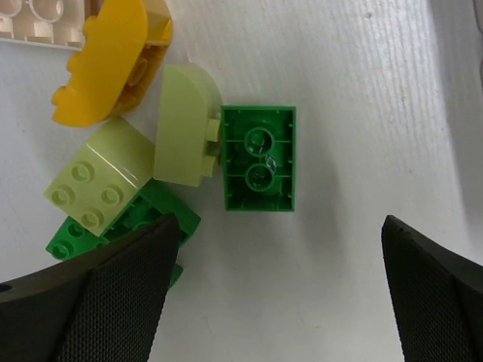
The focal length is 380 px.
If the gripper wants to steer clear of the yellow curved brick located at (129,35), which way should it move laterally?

Right

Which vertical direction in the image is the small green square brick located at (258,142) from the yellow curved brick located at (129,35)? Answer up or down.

Down

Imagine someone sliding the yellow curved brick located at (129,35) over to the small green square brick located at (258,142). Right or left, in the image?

Right

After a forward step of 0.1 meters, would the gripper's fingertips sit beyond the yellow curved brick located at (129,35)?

Yep

